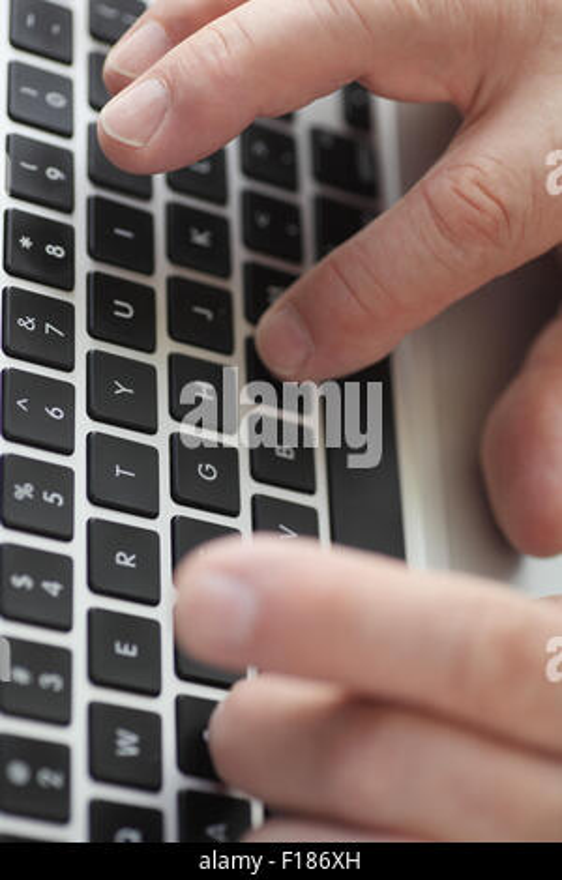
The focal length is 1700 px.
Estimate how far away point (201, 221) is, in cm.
38.7
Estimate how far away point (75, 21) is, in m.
0.390
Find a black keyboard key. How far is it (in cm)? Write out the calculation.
Location: (368, 484)
Edges: (366, 549), (377, 364)
Span in the image = sqrt((377 - 366)^2 + (549 - 364)^2) = 185 px
Physical span: about 4.1 cm
Depth = focal length * physical span / span in the image = 1700 * 4.1 / 185 = 37.7 cm
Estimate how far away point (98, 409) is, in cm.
34.1
